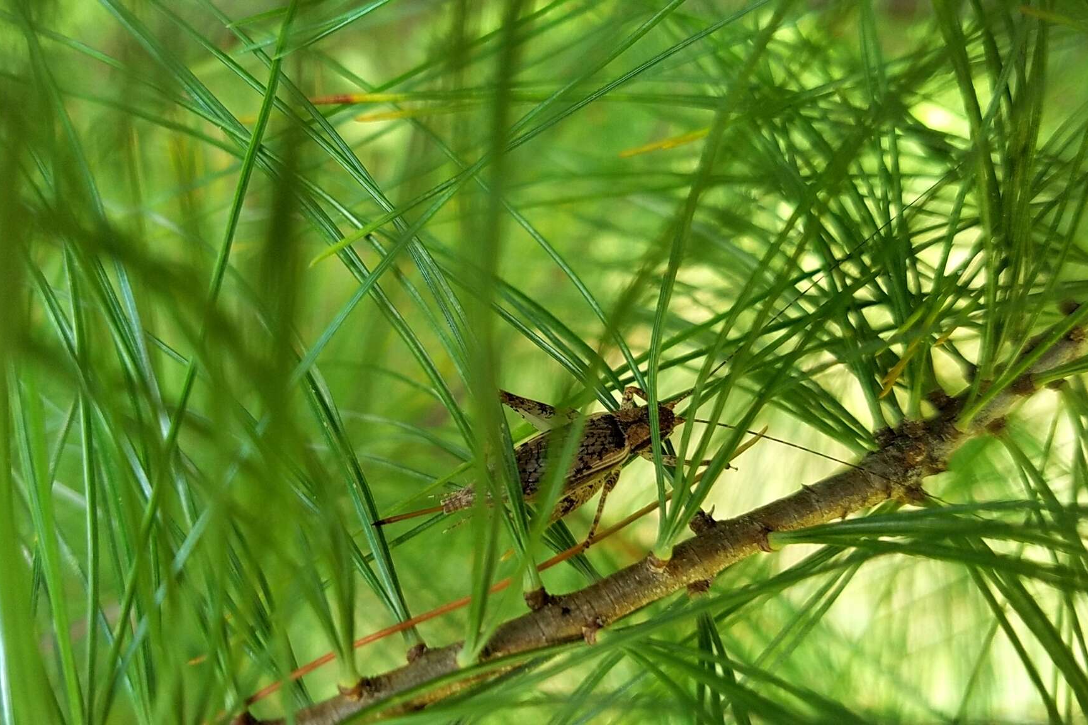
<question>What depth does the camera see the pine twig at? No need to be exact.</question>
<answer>0.09 metres</answer>
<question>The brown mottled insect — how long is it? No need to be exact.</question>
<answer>0.04 metres</answer>
